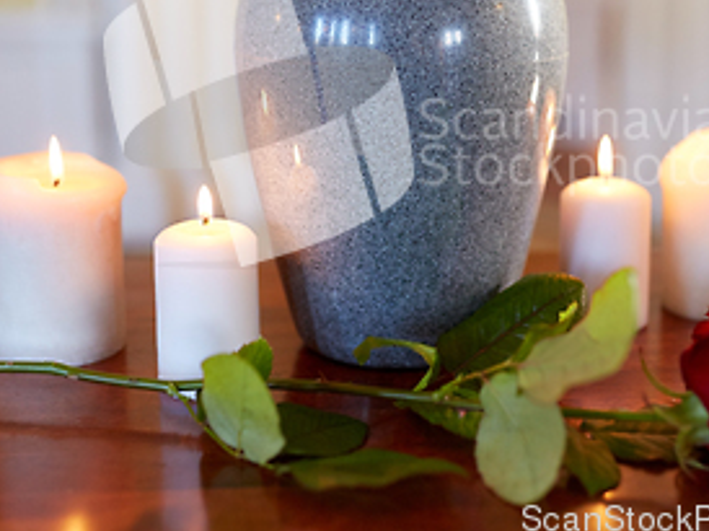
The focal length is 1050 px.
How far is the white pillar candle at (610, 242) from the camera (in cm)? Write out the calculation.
Edge pixels: (603, 136), (644, 325)
Physical size ≈ 13.5 cm
Size in pixels = sqrt((644 - 603)^2 + (325 - 136)^2) = 193 px
Depth = focal length * physical size / size in pixels = 1050 * 13.5 / 193 = 73.4 cm
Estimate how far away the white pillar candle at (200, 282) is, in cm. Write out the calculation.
Edge pixels: (201, 186), (207, 358)
Physical size ≈ 10.2 cm
Size in pixels = sqrt((207 - 201)^2 + (358 - 186)^2) = 172 px
Depth = focal length * physical size / size in pixels = 1050 * 10.2 / 172 = 62.3 cm
